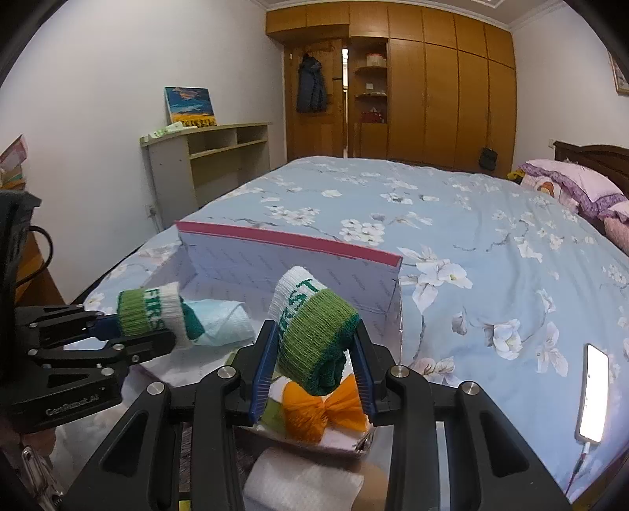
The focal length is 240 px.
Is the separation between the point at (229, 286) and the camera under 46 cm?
Yes
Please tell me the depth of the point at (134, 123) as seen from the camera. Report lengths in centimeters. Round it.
99 cm
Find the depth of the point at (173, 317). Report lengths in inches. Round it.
6 in
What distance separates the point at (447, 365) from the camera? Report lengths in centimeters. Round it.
19 cm
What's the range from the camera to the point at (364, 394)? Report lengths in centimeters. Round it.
8 cm
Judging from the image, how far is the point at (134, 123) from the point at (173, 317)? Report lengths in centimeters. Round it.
161 cm
